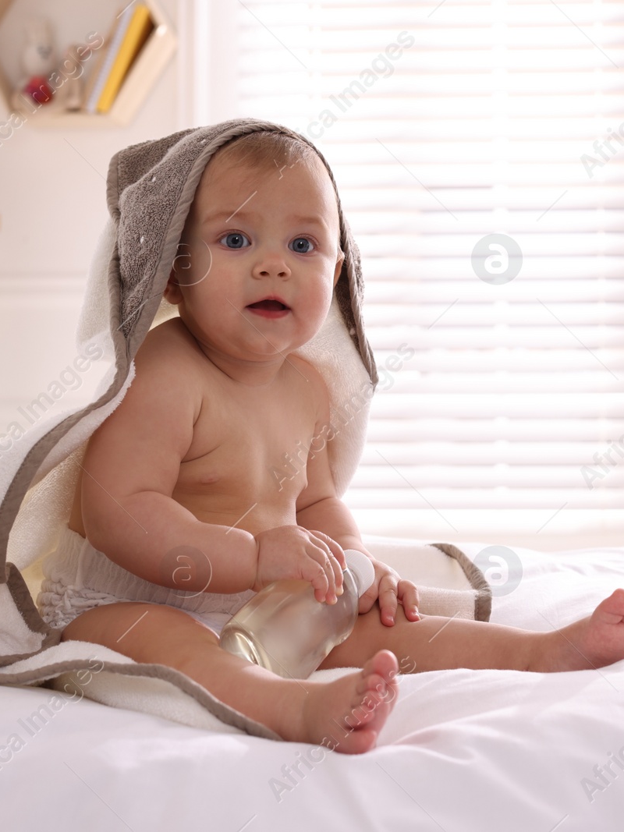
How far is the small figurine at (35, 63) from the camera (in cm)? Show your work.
Endpoints: (37, 19), (37, 107)
Actual size ≈ 22.7 cm
Size in pixels = 107 − 19 = 88 px
Focal length ≈ 990 px
Distance = focal length × actual size ÷ size in pixels = 990 × 22.7 ÷ 88 = 255.4 cm
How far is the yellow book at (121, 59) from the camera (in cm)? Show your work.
Endpoints: (145, 4), (102, 113)
Actual size ≈ 29.7 cm
Size in pixels = √((145 − 102)² + (113 − 4)²) = 117 px
Distance = focal length × actual size ÷ size in pixels = 990 × 29.7 ÷ 117 = 251.3 cm
